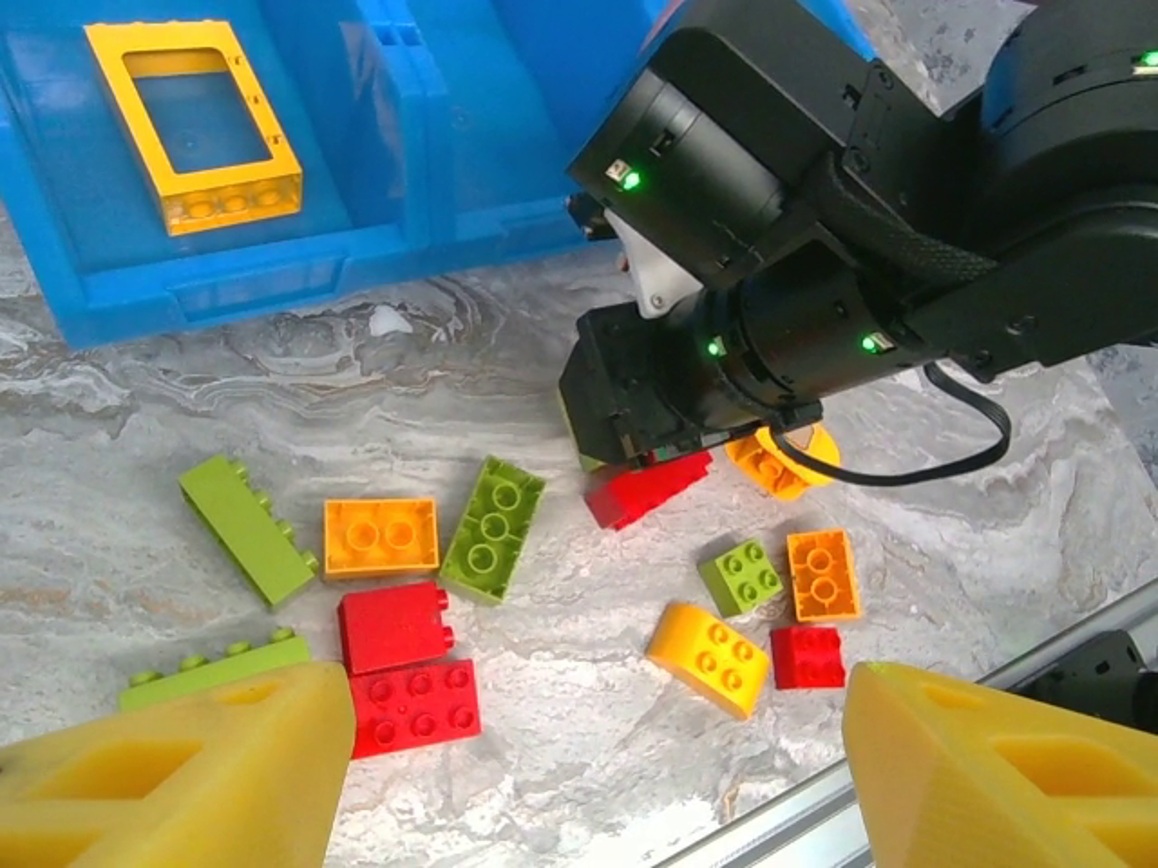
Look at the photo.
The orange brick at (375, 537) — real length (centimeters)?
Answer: ~4.7 centimeters
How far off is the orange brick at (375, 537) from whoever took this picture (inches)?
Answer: ~12.1 inches
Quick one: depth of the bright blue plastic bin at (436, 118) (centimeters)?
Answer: ~29.9 centimeters
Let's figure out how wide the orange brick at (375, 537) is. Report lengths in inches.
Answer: ~1.3 inches
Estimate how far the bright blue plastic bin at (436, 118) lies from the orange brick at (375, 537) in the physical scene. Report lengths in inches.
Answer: ~7.1 inches
